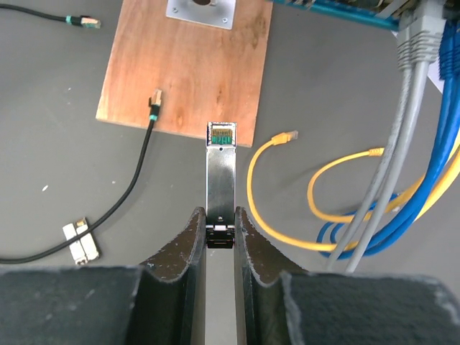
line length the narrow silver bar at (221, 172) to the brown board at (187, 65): 0.334 m
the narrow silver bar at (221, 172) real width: 0.012 m
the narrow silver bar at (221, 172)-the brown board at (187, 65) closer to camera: The narrow silver bar
